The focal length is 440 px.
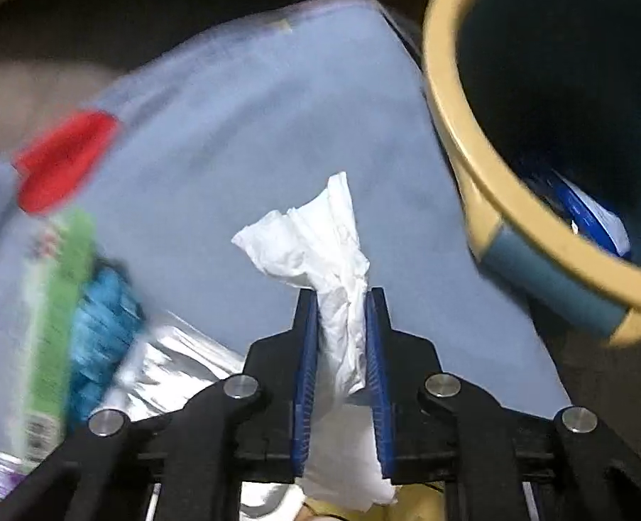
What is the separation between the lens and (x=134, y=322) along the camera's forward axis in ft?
0.626

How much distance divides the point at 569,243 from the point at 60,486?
170mm

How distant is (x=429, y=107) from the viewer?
204 millimetres

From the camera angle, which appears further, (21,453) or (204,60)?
(204,60)

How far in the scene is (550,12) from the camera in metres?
0.240

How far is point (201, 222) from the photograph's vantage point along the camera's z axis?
8.51 inches

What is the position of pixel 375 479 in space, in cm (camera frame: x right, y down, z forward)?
(1.7, 7.0, 12.6)

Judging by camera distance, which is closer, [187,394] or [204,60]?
[187,394]

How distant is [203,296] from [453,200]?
0.125 meters

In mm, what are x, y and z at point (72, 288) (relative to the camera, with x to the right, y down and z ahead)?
(-116, 16, 180)

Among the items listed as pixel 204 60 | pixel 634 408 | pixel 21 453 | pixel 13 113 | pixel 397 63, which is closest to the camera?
pixel 21 453

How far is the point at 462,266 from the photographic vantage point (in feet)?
0.591

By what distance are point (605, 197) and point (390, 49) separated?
0.292 m

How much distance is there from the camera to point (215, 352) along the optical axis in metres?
0.187

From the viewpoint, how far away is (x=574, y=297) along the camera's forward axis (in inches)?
5.82

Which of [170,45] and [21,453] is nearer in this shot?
[21,453]

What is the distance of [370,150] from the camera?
205 mm

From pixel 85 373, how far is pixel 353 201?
14.8 cm

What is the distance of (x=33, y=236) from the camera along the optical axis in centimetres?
23.9

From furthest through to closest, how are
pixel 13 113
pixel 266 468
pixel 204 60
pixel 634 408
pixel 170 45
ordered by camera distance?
pixel 13 113 → pixel 170 45 → pixel 634 408 → pixel 204 60 → pixel 266 468

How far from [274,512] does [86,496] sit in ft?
0.440

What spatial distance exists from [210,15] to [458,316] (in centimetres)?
62.2

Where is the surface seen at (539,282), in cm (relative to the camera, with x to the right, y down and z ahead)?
(8.5, 1.1, 15.5)
